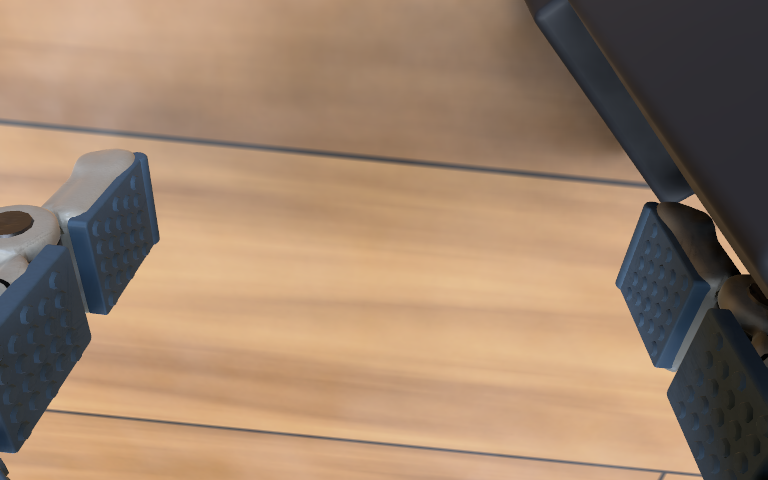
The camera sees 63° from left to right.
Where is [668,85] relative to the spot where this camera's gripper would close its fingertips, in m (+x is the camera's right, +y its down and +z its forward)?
(0.034, -0.015, -0.061)

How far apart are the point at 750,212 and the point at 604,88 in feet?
0.286

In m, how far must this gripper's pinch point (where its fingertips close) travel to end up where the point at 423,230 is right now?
0.057

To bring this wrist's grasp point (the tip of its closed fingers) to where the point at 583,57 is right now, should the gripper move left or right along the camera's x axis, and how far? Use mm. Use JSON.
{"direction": "right", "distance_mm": 40}

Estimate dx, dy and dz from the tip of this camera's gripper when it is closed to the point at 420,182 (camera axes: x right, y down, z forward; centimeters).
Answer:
(0.9, -1.2, 4.7)

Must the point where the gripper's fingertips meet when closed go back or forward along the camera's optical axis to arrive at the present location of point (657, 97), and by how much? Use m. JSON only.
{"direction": "back", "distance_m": 0.062}

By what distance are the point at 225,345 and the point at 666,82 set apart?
187mm

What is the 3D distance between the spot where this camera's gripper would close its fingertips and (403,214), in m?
0.054

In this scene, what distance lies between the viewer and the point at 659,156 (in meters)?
0.145

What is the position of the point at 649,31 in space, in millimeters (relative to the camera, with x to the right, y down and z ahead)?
(38, -30, 91)

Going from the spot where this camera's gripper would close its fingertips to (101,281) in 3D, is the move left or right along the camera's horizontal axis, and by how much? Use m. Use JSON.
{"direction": "left", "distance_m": 0.055}

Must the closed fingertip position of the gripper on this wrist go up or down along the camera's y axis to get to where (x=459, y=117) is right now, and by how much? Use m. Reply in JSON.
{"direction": "up", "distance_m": 0.029}

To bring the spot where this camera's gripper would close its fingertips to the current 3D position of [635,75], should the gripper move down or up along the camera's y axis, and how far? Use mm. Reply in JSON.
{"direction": "up", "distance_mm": 18}

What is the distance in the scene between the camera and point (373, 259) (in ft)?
0.669

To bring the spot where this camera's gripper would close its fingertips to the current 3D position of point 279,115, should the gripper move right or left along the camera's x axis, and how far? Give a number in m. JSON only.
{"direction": "left", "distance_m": 0.031}

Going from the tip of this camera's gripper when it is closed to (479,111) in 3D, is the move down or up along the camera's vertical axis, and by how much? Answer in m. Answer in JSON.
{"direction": "up", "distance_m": 0.031}

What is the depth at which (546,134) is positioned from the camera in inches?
6.91

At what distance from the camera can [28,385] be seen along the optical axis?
9.7cm

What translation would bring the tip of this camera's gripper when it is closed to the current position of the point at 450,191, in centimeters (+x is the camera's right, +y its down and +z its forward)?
(1.8, -1.0, 4.8)
